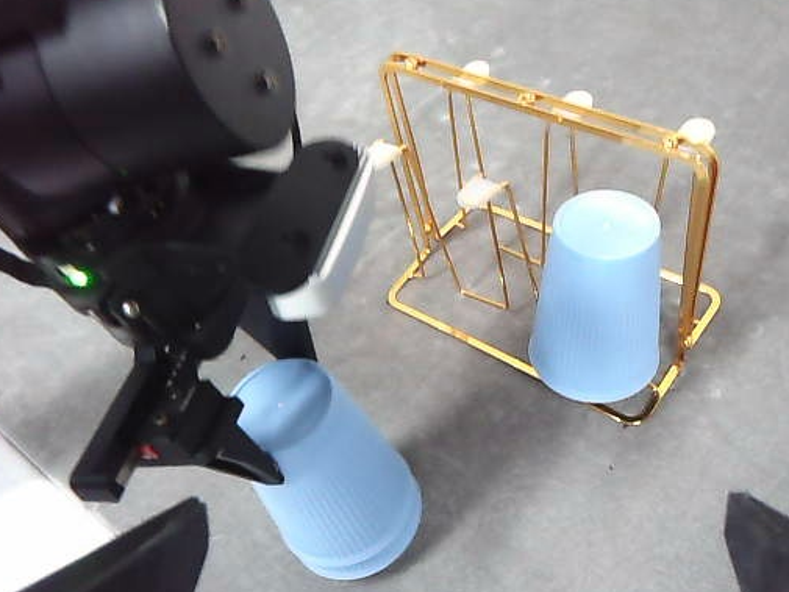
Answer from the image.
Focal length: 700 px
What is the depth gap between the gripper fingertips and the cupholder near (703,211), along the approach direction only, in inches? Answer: 10.7 inches
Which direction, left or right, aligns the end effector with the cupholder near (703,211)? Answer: right
